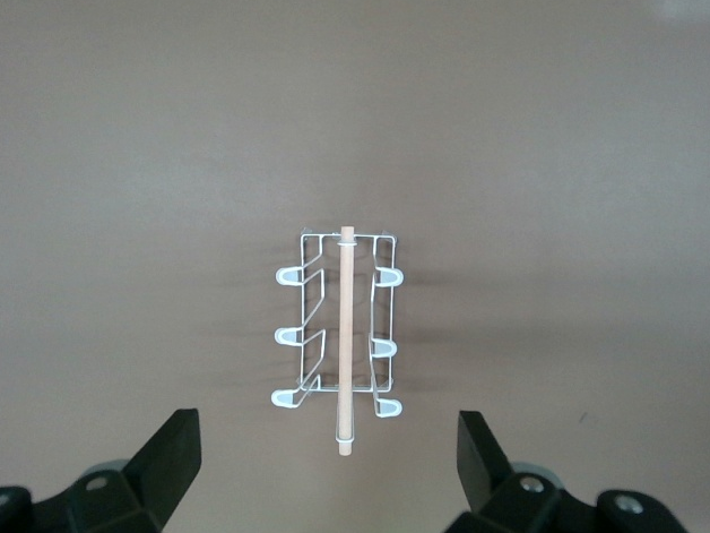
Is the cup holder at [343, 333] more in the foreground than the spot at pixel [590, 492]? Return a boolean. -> True
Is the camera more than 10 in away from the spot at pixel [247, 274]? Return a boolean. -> True
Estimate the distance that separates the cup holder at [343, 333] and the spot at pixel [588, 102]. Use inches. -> 19
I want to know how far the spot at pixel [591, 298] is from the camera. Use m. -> 0.64
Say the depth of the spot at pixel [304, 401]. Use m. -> 0.66
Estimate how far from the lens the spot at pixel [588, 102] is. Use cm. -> 61
